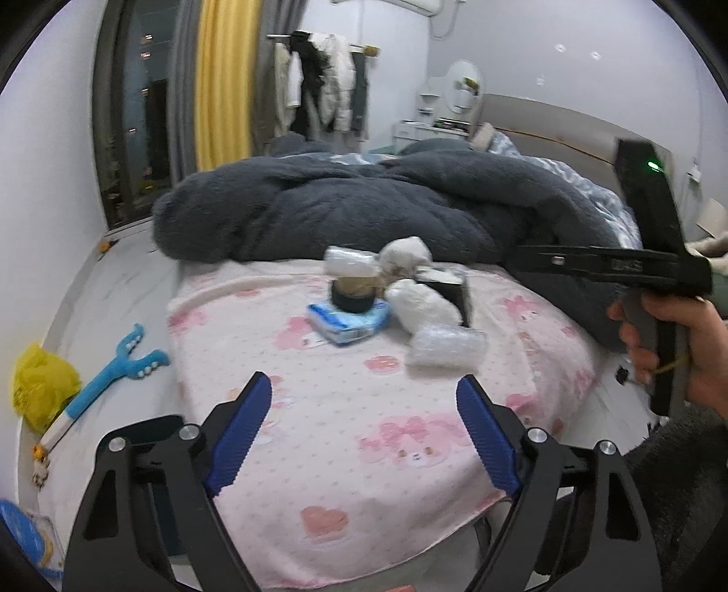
(1) Depth comparison between the spot at pixel (305, 204) and the spot at pixel (460, 516): which is farther?
Solution: spot at pixel (305, 204)
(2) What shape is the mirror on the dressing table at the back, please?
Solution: Rounded, roughly oval.
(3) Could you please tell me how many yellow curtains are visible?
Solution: There is one yellow curtain.
(4) Can you tell me which is farther away, the spot at (448, 349) or the blue packet at (348, 321)?
Solution: blue packet
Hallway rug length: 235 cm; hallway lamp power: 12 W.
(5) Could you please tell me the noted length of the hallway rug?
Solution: The hallway rug is noted as 235 cm long.
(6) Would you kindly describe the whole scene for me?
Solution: This is a bedroom with a bed covered in a pale sheet with pink patterns, a dark grey quilt pushed towards the back and a small group of objects on top. Clothes hang from a rail behind the bed, near curtains and a dressing table. On the right, a hand holds a black device, and dark gripper fingers with blue pads reach in from the bottom.
